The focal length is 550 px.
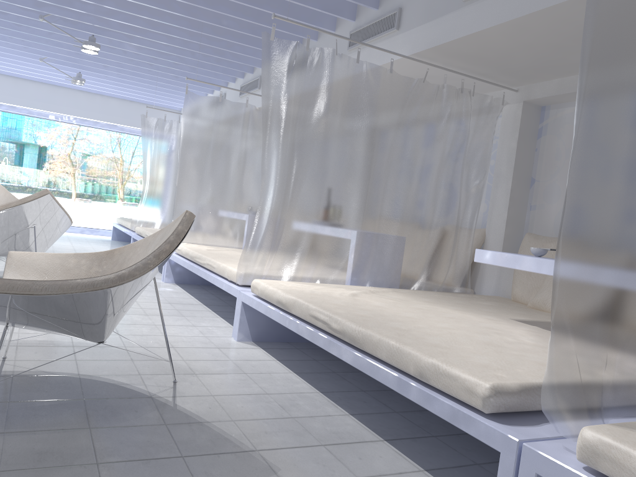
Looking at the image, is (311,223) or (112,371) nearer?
(112,371)

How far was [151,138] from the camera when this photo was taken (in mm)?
7277

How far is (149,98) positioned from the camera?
9545mm

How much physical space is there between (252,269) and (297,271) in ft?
0.95

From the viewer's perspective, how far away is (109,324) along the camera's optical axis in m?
2.07

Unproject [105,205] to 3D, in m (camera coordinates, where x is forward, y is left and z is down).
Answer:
(11.41, 4.39, -0.68)

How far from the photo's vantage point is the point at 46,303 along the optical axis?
72.2 inches

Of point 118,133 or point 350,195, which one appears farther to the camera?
point 118,133

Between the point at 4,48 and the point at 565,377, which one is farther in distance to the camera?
the point at 4,48

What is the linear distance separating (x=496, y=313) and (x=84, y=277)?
215 cm

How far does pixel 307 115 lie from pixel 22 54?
583cm

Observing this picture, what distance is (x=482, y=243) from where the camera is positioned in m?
4.38

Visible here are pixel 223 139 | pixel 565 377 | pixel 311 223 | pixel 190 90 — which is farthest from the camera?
pixel 190 90

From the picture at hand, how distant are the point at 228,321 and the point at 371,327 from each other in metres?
1.92

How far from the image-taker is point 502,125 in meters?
4.33

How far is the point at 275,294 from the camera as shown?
9.50ft

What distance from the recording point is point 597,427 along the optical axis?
1.27 meters

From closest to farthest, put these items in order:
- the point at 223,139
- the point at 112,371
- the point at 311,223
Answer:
the point at 112,371 < the point at 311,223 < the point at 223,139

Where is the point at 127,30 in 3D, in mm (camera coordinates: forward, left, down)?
(5722, 1978, -2165)

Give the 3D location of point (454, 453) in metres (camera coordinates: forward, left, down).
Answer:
(2.04, -0.51, 0.80)

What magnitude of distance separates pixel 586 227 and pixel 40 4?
5636mm

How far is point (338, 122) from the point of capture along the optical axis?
357 cm

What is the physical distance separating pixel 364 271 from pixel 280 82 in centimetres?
136
